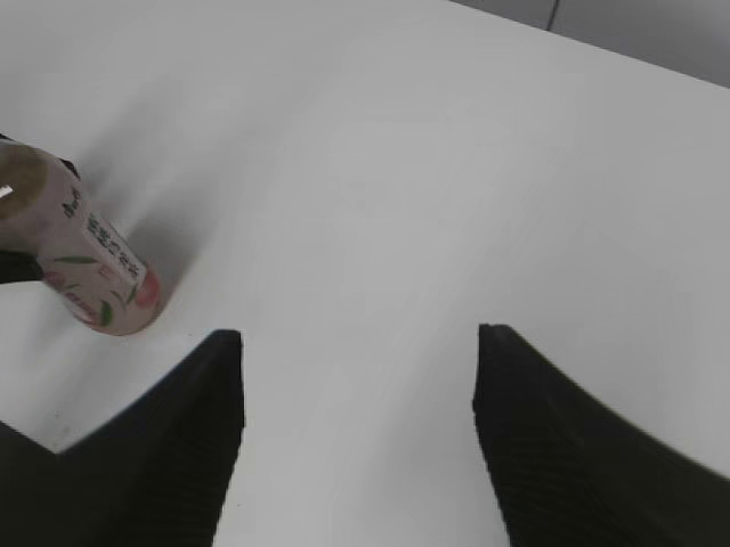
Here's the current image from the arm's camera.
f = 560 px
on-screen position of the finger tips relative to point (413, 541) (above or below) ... above
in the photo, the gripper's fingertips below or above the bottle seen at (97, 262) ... below
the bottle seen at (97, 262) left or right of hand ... left
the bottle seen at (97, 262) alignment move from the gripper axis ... 0.162 m to the left, 0.079 m down
